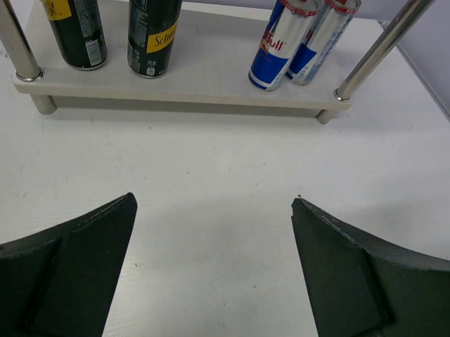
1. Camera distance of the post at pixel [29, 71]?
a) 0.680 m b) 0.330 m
b)
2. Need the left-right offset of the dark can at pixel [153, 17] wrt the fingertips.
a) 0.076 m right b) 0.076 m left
b)
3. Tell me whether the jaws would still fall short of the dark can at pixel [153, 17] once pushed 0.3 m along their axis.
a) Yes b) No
b)
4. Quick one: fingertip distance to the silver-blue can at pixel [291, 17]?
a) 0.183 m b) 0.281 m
b)
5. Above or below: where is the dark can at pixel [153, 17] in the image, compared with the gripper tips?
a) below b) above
b)
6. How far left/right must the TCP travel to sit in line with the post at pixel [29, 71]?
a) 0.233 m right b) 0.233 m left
b)
